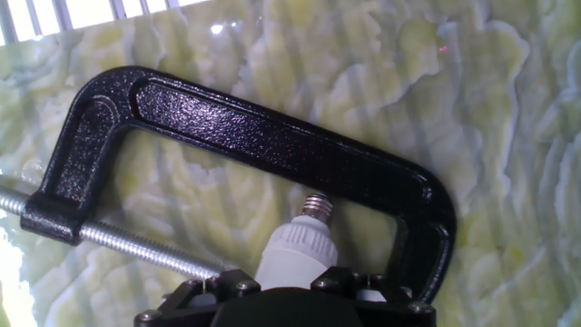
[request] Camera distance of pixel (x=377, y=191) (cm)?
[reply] 30.9 cm.
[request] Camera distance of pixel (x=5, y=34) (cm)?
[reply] 30.1 cm.
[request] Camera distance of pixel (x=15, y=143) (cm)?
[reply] 30.0 cm.
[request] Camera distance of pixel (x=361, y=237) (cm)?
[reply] 32.2 cm.
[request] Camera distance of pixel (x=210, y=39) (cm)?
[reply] 31.4 cm.
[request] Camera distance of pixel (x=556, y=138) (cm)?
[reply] 33.7 cm.
